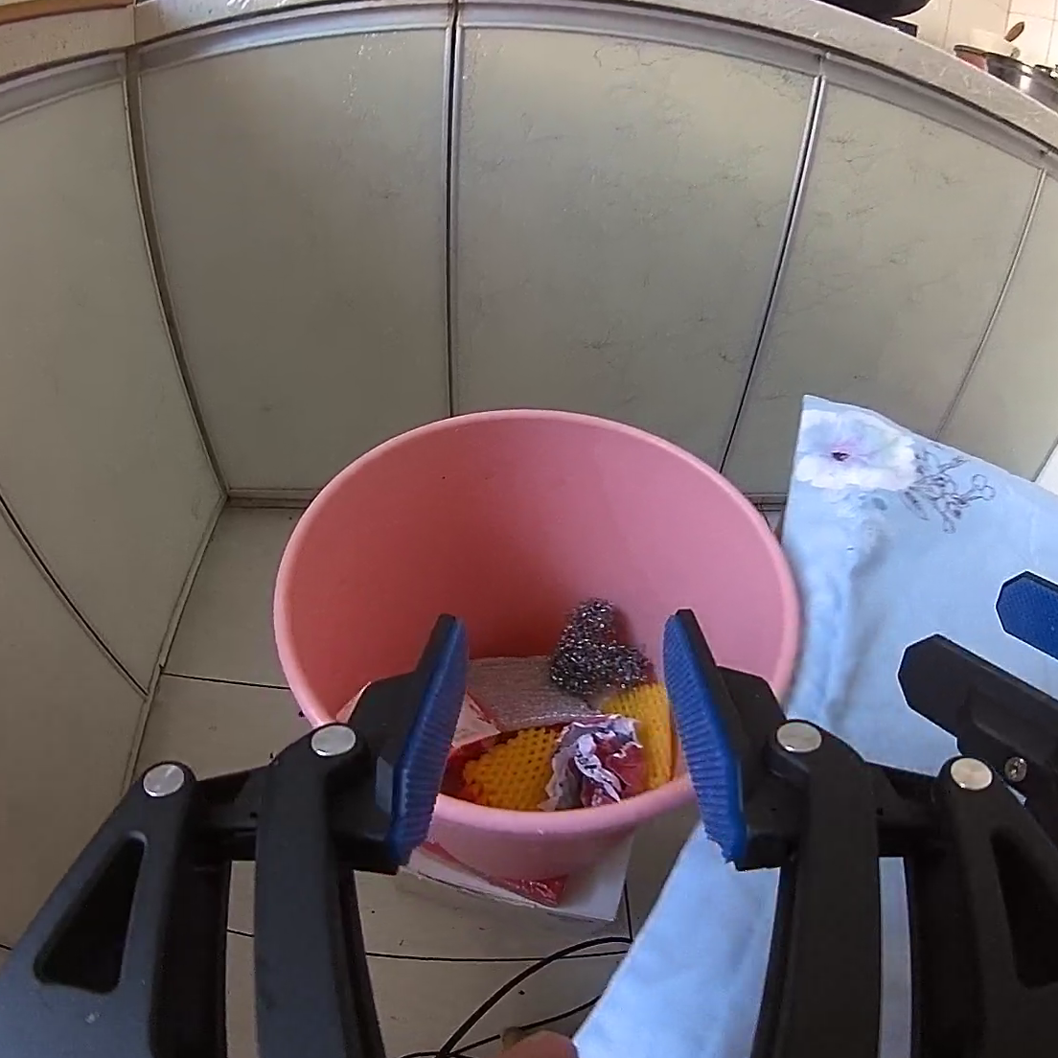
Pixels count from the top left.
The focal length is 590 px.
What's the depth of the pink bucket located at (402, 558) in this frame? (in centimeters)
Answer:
31.9 cm
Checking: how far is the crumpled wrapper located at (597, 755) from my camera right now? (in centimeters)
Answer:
31.3 cm
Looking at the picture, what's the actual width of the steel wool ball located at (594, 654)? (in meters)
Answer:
0.059 m
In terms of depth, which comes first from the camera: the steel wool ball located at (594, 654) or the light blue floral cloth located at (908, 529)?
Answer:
the light blue floral cloth
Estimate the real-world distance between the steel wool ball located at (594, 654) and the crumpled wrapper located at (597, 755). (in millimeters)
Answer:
81 mm
